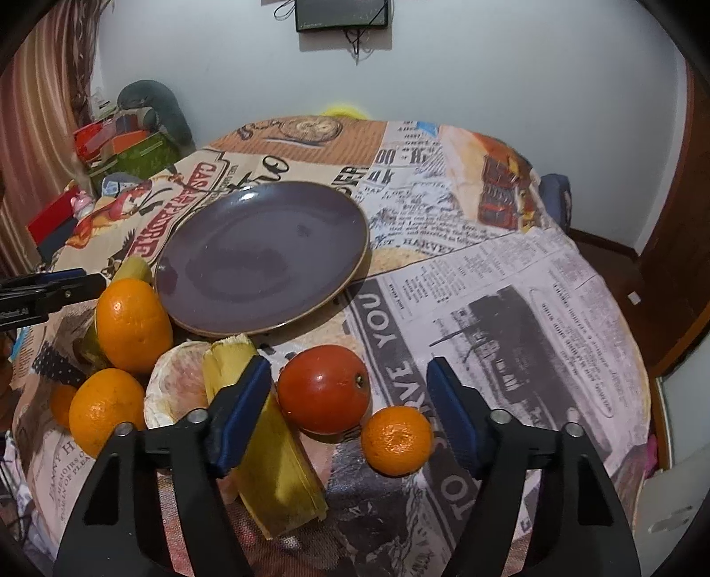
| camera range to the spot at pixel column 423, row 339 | 18.1cm |
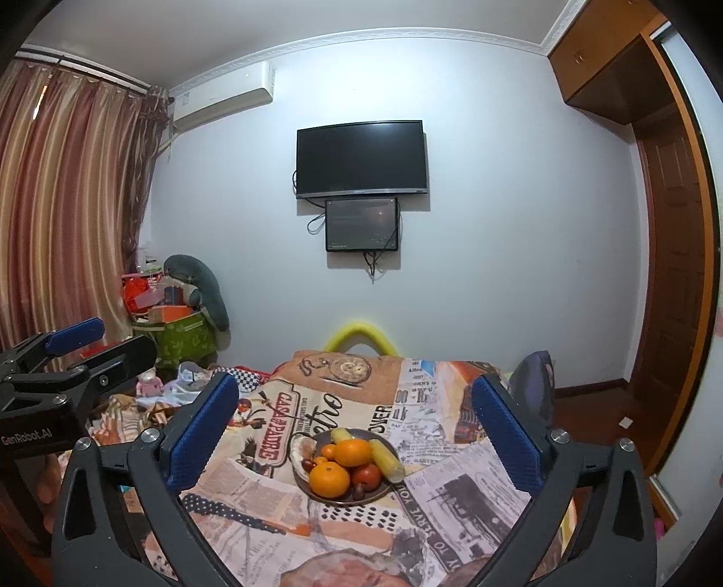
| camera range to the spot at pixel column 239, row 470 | 41.6cm |
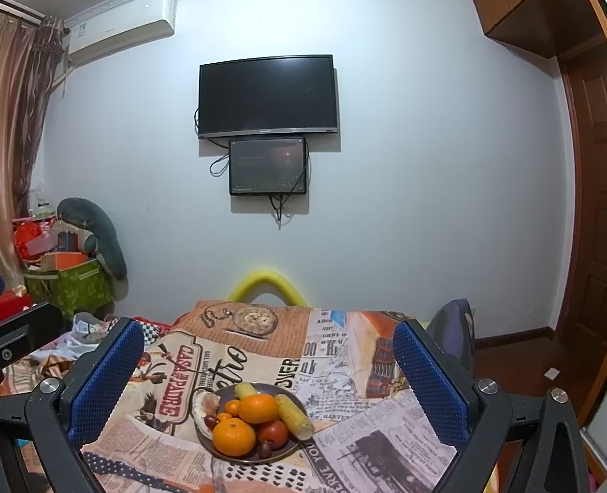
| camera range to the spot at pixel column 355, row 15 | 134.1cm |
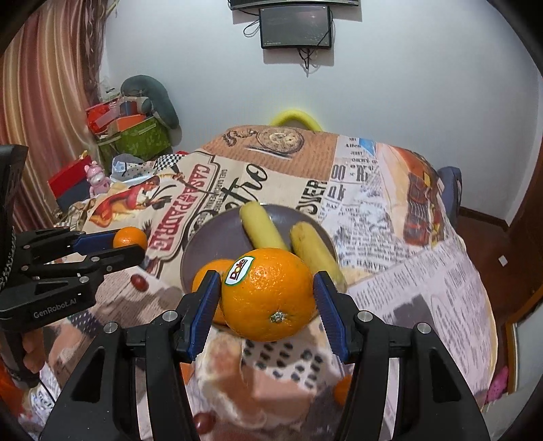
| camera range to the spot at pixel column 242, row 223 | 29.0cm |
